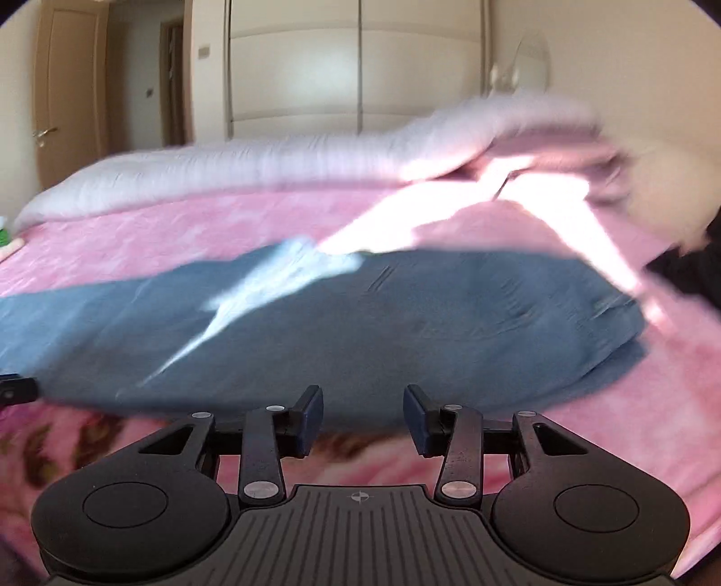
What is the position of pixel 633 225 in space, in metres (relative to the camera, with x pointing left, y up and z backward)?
(-0.664, 0.218, -0.602)

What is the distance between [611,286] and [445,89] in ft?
6.48

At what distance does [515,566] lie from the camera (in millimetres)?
37

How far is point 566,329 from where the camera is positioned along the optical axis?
21.3 centimetres

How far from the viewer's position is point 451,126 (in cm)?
71.0

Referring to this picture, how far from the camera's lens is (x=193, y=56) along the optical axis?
1426mm

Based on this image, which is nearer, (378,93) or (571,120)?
(571,120)

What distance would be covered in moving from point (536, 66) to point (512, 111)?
3.221 ft

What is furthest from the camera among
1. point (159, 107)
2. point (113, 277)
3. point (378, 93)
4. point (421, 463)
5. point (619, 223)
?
point (159, 107)

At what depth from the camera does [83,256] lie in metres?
0.47

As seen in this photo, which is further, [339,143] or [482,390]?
[339,143]

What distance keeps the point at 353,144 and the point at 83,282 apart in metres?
0.67

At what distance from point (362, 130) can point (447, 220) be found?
5.181 ft

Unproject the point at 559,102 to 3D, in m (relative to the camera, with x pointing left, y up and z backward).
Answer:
(-0.525, 0.563, -0.646)

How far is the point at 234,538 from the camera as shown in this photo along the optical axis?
0.141 ft

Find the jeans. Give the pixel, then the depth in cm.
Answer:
(406, 334), 23.8 cm

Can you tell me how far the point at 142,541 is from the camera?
37 millimetres

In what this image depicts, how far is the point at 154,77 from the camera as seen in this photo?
1.87m
